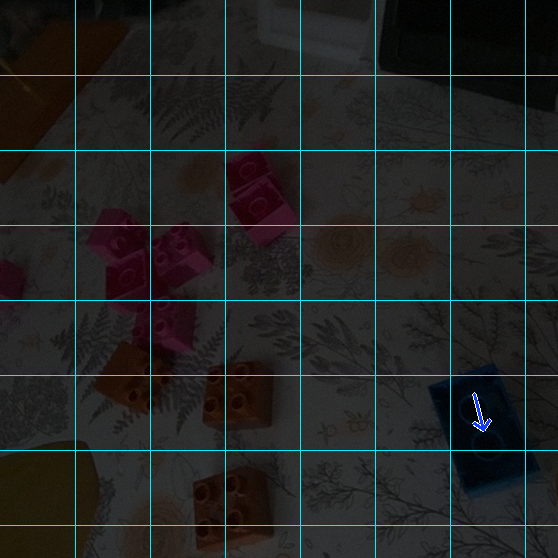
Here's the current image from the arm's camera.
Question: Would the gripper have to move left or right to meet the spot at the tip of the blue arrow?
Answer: Right for the spot at the tip of the blue arrow.

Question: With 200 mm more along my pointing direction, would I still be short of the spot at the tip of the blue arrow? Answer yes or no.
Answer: No

